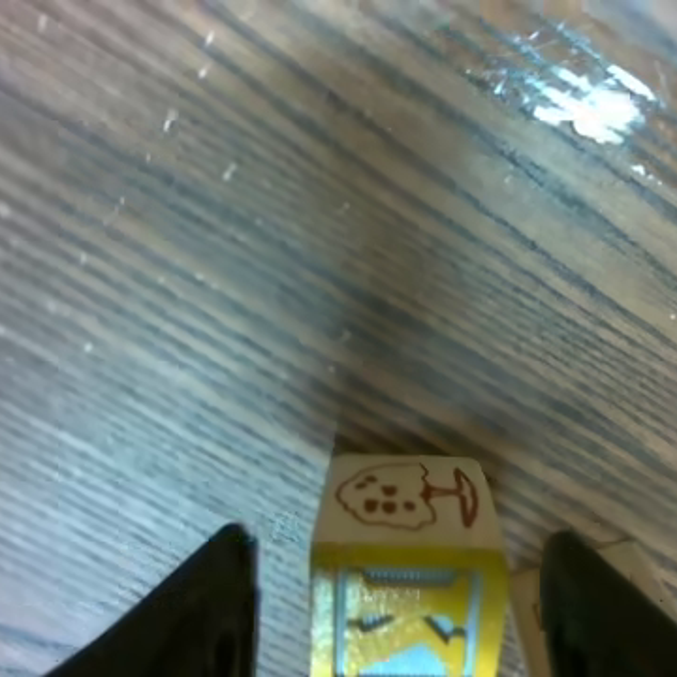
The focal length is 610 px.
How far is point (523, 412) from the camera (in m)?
0.12
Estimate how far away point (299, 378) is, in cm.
11.7
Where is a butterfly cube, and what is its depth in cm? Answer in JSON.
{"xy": [409, 563], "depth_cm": 9.3}
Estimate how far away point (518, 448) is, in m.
0.12
